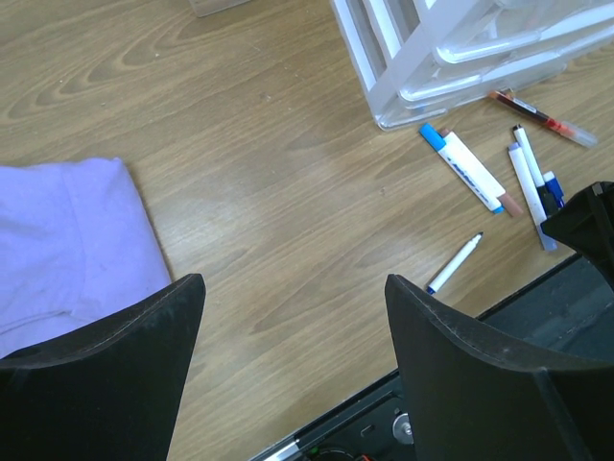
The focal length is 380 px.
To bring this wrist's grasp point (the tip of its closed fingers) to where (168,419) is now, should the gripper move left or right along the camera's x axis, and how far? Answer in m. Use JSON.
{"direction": "left", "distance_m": 0.036}

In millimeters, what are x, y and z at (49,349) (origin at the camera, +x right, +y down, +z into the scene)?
(-54, 23, 77)

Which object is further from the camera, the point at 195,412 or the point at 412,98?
the point at 195,412

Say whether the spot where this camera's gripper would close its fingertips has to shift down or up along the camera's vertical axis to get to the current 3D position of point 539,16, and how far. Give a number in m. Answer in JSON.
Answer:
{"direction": "up", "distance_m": 0.157}

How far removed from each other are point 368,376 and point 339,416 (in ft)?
0.16

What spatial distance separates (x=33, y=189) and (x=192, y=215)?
12.7 centimetres

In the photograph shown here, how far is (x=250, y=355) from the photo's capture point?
1.183ft

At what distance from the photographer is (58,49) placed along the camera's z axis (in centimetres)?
34.6

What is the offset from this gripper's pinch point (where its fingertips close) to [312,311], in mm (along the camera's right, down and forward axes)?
(9, 57, 222)

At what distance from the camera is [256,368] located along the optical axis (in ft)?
1.18

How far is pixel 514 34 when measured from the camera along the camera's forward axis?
25.5 centimetres

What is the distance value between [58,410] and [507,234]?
428 millimetres

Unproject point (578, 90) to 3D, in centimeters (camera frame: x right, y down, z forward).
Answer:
(30.7, -16.5, 42.5)

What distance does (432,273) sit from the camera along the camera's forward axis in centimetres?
39.0

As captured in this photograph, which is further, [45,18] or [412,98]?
[45,18]

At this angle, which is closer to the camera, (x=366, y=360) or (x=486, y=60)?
(x=486, y=60)

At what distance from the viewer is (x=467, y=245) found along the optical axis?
15.36 inches

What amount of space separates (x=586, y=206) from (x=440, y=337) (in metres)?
0.33

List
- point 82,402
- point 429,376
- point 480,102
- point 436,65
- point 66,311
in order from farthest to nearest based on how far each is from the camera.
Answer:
point 480,102
point 66,311
point 436,65
point 429,376
point 82,402

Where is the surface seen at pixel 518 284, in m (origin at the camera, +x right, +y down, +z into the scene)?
(0.227, 0.054, 0.404)

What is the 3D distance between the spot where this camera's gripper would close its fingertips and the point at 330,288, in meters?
0.23

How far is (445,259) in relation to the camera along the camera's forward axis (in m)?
0.39

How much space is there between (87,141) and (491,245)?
418 millimetres

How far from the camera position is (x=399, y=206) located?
38.8 cm

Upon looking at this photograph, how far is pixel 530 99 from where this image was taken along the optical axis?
1.366ft

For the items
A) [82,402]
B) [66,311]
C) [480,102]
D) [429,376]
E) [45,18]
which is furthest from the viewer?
[480,102]

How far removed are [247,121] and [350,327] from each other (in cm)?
22.9
